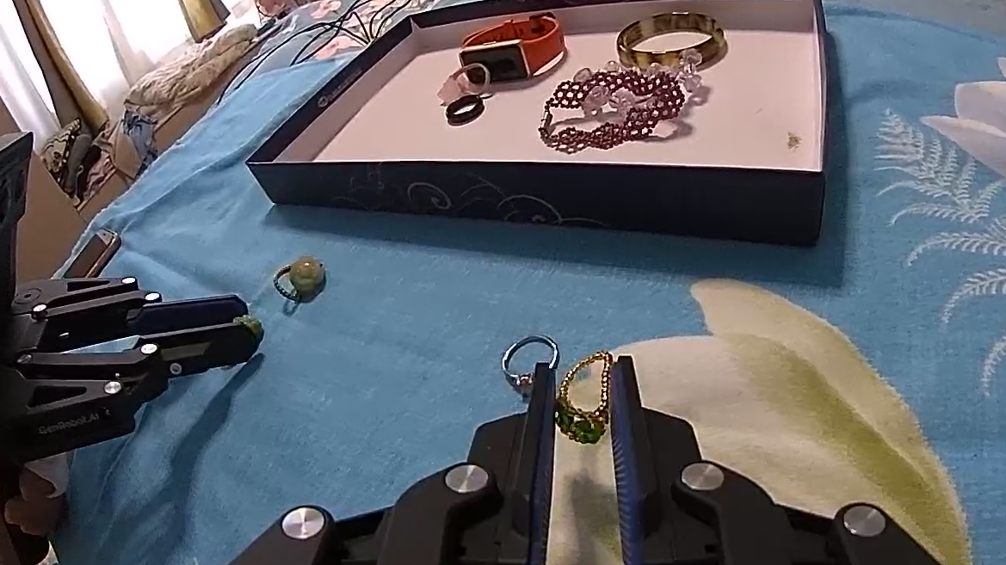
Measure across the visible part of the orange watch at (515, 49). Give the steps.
Real span ≈ 5.5 cm
Opposite edges: (474, 64), (562, 33)
Apparent span = √((562 - 474)² + (64 - 33)²) = 93 px
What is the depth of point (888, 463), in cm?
11.1
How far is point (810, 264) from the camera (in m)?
0.163
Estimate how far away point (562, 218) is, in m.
0.201
